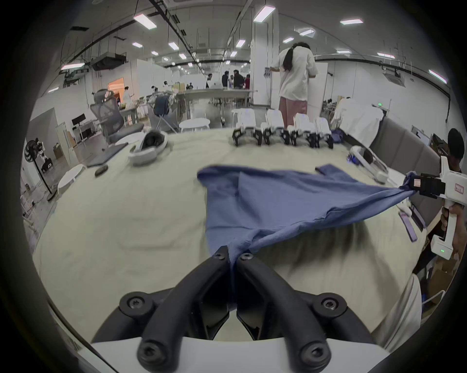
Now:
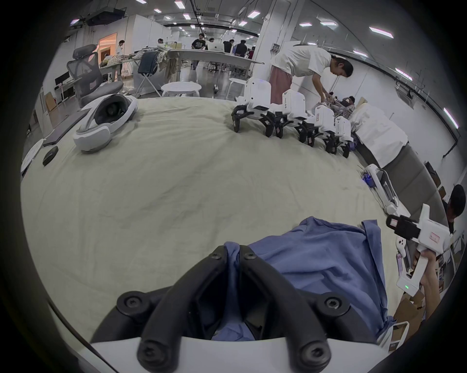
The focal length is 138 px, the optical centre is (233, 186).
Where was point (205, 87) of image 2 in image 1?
[213, 120]
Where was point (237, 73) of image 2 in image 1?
[240, 103]
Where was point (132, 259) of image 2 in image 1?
[179, 203]
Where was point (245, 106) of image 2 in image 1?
[239, 129]
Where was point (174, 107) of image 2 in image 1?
[193, 138]
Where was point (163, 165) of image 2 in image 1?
[194, 166]
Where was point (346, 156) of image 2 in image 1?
[331, 147]
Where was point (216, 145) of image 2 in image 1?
[224, 154]
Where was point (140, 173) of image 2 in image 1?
[181, 170]
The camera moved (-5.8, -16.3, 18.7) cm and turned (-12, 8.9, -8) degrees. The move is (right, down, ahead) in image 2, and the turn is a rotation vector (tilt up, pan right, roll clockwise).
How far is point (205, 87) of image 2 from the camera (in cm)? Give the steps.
In image 1: (213, 120)
Lens distortion: too large to triangulate
Estimated depth ~ 244.2 cm
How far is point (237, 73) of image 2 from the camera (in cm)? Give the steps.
In image 1: (240, 103)
Lens distortion: too large to triangulate
Estimated depth ~ 439.1 cm
